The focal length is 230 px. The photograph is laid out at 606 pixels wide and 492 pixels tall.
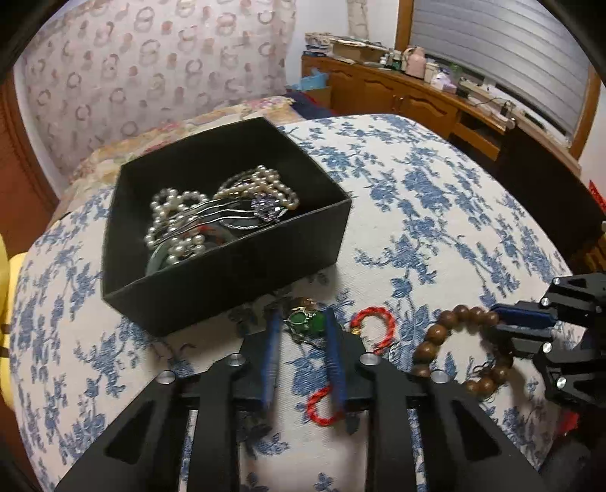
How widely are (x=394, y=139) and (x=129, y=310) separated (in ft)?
1.122

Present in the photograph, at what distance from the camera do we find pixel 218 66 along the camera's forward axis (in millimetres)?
1307

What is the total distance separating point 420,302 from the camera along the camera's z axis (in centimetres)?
14.0

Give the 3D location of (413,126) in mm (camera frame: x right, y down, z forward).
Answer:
(191, -225, 321)

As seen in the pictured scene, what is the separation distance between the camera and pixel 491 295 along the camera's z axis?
0.142 m

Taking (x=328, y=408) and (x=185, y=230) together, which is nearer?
(x=328, y=408)

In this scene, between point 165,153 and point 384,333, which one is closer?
point 384,333

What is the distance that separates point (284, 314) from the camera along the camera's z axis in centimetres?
13.5

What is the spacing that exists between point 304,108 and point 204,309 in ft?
4.075

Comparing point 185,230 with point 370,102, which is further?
point 370,102

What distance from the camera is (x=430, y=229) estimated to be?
0.179 meters

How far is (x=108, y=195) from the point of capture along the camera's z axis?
201 mm

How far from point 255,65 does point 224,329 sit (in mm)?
2149

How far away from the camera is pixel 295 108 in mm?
1054

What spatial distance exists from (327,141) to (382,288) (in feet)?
0.644

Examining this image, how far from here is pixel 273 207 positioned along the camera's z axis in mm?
154

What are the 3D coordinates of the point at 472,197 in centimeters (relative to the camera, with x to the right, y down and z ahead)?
(19.8, -7.1, 21.3)

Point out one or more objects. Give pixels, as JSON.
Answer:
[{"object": "black box", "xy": [227, 242]}]
